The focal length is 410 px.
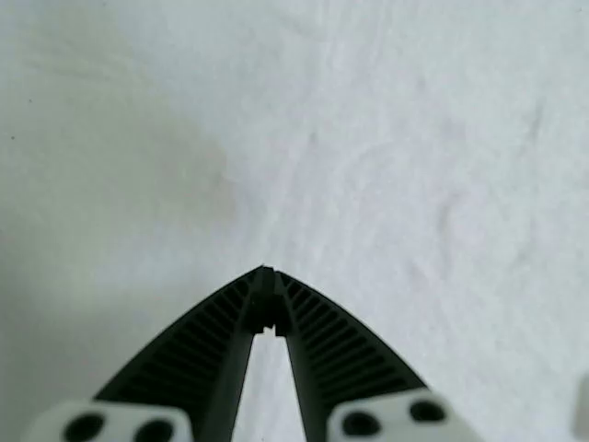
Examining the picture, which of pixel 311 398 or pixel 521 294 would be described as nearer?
pixel 311 398

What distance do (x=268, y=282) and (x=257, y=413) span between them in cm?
7.6

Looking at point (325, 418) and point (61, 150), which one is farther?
point (61, 150)

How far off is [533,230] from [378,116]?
2.72 inches

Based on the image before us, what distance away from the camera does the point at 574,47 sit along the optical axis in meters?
0.14

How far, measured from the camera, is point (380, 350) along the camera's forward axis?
94 mm

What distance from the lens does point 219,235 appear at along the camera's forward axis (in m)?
0.16

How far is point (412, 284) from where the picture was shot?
0.16 metres

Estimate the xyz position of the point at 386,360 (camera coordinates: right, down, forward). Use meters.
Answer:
(0.020, 0.030, 0.091)

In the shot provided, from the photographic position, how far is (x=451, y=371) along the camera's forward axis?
0.524 feet

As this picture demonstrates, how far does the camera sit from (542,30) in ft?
0.47

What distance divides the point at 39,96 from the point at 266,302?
12.2 cm

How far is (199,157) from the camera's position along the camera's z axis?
0.516 feet

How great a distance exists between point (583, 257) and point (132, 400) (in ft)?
0.51

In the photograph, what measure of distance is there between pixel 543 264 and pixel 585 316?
0.03m

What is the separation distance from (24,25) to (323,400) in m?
0.17

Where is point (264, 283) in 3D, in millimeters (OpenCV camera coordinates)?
(-9, 18, 120)

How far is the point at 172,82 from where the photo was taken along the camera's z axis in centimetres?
15.5

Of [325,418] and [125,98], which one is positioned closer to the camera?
[325,418]

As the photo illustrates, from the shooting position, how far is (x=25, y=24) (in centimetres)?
15.6

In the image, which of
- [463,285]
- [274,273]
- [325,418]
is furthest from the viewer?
[463,285]

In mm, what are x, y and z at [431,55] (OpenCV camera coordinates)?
(48, -58, 146)

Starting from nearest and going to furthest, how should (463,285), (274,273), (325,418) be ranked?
(325,418)
(274,273)
(463,285)
